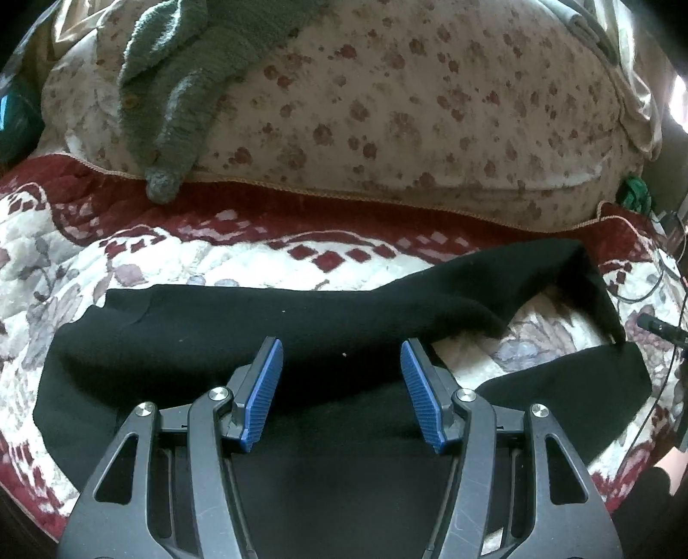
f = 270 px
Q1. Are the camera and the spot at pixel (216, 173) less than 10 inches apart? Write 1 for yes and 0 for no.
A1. 0

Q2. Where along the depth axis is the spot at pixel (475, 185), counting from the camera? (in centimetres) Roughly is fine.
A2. 35 centimetres.

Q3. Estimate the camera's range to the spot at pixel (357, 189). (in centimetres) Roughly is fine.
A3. 36 centimetres.

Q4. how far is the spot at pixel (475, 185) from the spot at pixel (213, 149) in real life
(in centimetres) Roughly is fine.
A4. 40 centimetres.

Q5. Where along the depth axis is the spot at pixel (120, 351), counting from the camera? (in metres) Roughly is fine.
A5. 0.11 metres.

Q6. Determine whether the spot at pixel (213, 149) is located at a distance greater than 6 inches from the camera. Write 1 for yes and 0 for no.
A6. 1

